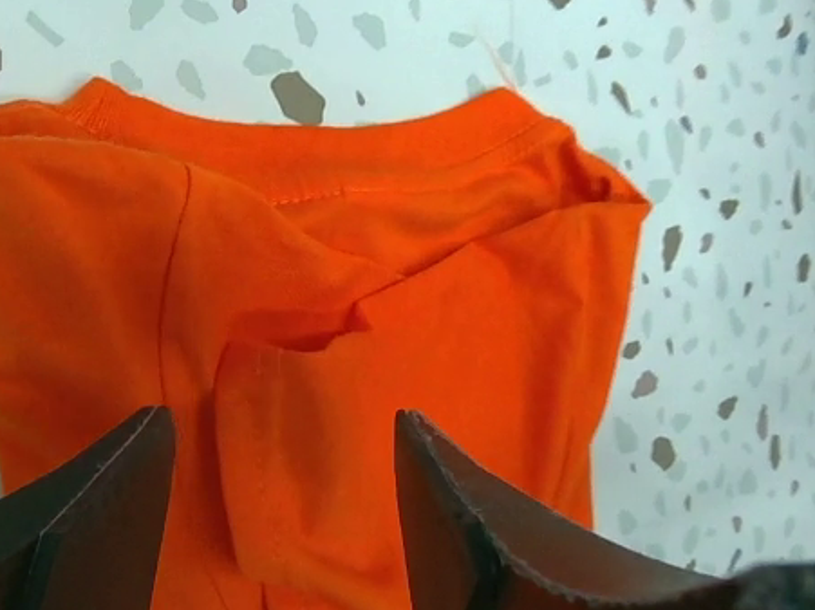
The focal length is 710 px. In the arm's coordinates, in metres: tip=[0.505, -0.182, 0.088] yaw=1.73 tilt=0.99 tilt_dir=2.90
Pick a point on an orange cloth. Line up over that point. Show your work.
Orange cloth: at (286, 286)
Where the gripper would land: (191, 400)
Gap right in the picture ≈ 0.029 m
Gap up in the picture ≈ 0.032 m
Picture right, in the arm's axes = (cos(yaw), sin(yaw)) = (cos(1.73), sin(1.73)) = (-0.159, 0.987)
Picture up, in the arm's axes = (-sin(yaw), cos(yaw)) = (-0.987, -0.159)
Move = gap right · picture right + gap up · picture up = 0.029 · (-0.159, 0.987) + 0.032 · (-0.987, -0.159) = (-0.036, 0.024) m
Goal = tip + move = (0.505, -0.182) + (-0.036, 0.024) = (0.469, -0.158) m
Length of the move = √((-0.036)² + 0.024²) = 0.043 m
Lined up already (within 0.02 m)? 0.043 ≥ 0.02, so no
